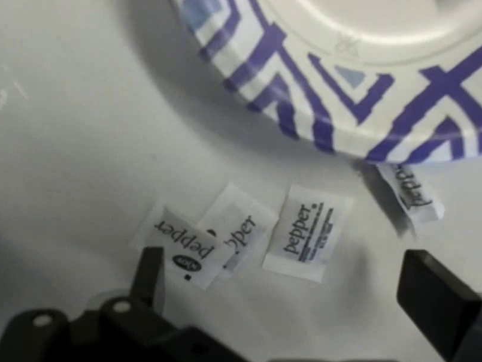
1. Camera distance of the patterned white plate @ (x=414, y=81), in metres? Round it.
0.14 m from the camera.
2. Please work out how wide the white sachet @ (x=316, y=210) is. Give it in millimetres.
26 mm wide.
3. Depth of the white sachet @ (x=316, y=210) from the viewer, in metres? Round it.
It's 0.17 m away.
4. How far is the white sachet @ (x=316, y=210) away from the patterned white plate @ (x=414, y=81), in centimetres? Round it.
6 cm
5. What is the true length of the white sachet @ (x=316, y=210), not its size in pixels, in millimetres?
My estimate is 38 mm.
